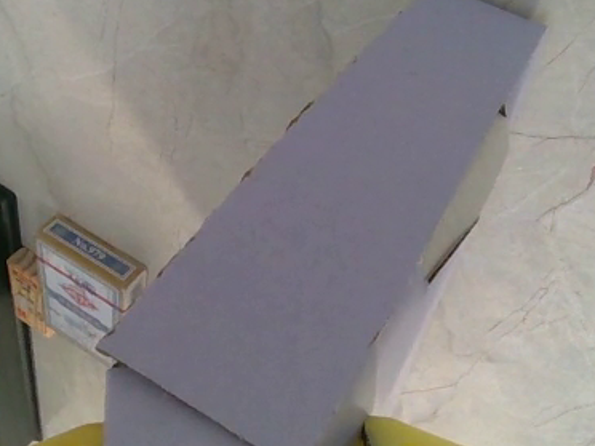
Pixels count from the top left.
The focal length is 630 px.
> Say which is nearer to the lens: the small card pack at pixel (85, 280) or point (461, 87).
Point (461, 87) is closer.
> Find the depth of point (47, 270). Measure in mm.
Close to 323 mm.
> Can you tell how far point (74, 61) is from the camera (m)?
Point (74, 61) sits about 0.245 m away.
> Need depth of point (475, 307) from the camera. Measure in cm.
That's 22.7 cm.
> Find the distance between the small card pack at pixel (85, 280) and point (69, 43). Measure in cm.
I get 12.4 cm.
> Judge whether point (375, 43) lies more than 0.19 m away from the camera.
no
